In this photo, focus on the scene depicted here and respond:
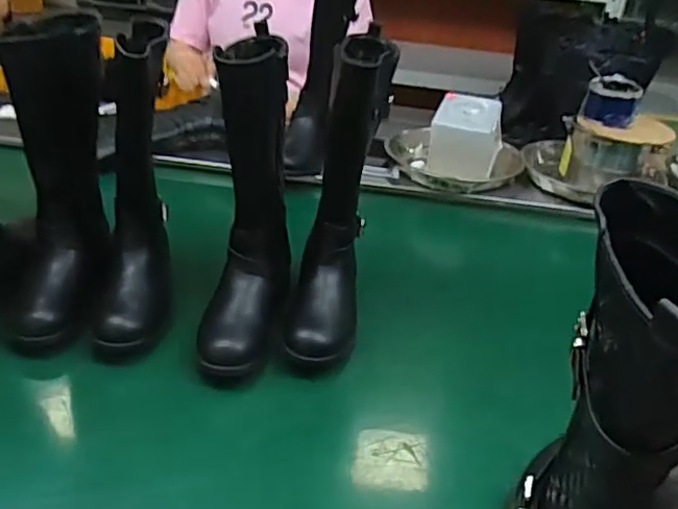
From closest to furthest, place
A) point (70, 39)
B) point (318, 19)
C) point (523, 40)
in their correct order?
point (70, 39)
point (318, 19)
point (523, 40)

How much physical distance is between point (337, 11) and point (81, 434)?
0.738 meters

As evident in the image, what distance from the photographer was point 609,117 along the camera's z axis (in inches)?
42.48

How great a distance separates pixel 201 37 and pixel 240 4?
14.8cm

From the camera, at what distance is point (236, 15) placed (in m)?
1.402

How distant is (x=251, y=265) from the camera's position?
71.6cm

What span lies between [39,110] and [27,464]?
40.2 cm

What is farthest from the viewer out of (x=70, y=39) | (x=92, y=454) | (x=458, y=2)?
(x=458, y=2)

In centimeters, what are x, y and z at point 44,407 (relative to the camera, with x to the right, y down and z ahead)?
(-34.5, 17.9, 74.3)

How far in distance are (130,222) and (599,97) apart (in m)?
0.800

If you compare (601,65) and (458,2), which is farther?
(458,2)

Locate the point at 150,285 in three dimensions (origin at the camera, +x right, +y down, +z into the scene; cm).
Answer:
(-22.4, 3.7, 75.3)

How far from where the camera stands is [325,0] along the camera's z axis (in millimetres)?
1016

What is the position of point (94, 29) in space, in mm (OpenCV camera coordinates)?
(-269, -247, 696)

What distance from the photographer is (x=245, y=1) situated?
136.8cm

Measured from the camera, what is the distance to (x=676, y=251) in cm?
36.9

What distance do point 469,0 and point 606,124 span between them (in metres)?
1.673

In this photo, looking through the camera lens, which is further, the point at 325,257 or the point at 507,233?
the point at 507,233

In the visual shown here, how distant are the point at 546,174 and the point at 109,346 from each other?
2.637 feet

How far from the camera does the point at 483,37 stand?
2.611 metres

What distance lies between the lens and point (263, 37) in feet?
2.362

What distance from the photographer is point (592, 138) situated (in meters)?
1.088

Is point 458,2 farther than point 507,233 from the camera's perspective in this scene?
Yes
